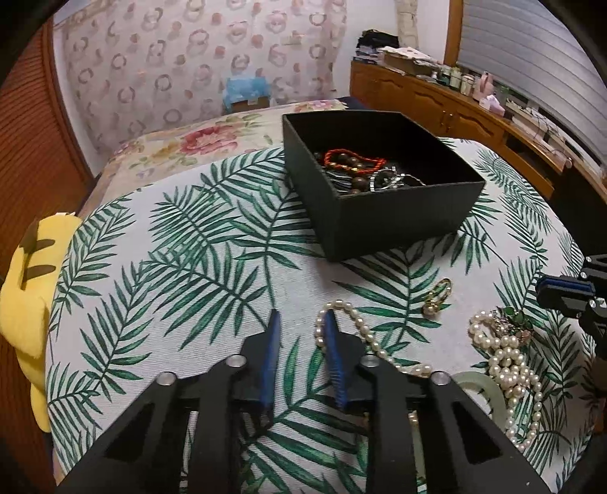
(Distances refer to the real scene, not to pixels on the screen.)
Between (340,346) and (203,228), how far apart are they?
5.50 inches

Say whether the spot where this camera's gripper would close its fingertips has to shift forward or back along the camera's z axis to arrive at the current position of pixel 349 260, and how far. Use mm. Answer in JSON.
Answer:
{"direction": "forward", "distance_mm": 25}

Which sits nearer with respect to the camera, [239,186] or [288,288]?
[288,288]

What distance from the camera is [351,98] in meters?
1.22

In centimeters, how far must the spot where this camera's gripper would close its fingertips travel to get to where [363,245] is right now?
6.0

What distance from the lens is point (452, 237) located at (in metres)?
0.17

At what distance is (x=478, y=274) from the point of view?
148 mm

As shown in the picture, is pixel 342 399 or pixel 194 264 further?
pixel 194 264

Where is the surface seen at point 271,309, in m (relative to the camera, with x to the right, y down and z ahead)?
(-0.017, 0.027, 0.122)

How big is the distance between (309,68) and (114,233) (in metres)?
2.07

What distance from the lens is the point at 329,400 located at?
0.10 metres

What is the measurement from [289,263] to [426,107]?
1.63 meters

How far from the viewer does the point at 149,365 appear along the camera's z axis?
109 millimetres

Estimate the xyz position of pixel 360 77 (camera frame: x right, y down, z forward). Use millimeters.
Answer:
(505, -1600, 1567)

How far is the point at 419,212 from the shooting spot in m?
0.13

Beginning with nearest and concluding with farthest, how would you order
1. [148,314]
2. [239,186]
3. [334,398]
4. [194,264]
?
[334,398]
[148,314]
[194,264]
[239,186]

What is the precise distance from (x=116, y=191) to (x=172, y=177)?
691mm

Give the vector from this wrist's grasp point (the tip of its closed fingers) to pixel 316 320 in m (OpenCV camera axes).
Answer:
(0.008, 0.001, 0.001)

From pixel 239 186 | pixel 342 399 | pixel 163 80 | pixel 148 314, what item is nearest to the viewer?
pixel 342 399

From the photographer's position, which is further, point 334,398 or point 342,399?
point 334,398

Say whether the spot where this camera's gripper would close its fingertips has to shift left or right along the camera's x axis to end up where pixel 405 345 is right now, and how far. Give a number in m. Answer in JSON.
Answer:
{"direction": "right", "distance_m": 0.060}

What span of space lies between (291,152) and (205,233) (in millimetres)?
93

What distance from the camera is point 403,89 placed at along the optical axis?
1.23 meters

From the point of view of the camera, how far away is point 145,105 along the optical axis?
1.21m

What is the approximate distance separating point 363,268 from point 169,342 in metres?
0.13

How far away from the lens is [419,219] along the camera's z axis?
0.14 meters

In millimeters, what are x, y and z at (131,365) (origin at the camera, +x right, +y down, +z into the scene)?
(-110, 68, 108)
